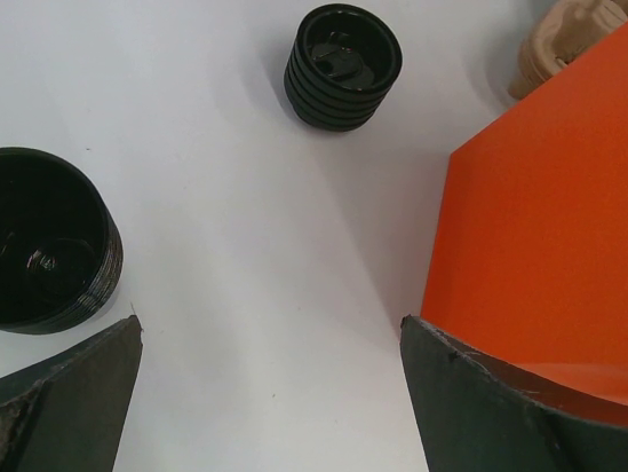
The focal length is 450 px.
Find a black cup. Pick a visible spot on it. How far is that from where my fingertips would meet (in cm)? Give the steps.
Where the fingertips would meet: at (268, 329), depth: about 14.9 cm
Black cup: at (14, 246), depth: about 29.7 cm
Forward = object depth - fingertip depth = 29.7 - 14.9 = 14.8 cm
Right of the fingertips: about -17.2 cm
Down from the fingertips: about -3.7 cm
Total distance = sqrt(forward^2 + right^2 + down^2) = sqrt(14.8^2 + (-17.2)^2 + (-3.7)^2) = 23.0 cm
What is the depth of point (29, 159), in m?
0.231
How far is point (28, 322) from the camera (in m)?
0.215
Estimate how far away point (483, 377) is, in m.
0.093
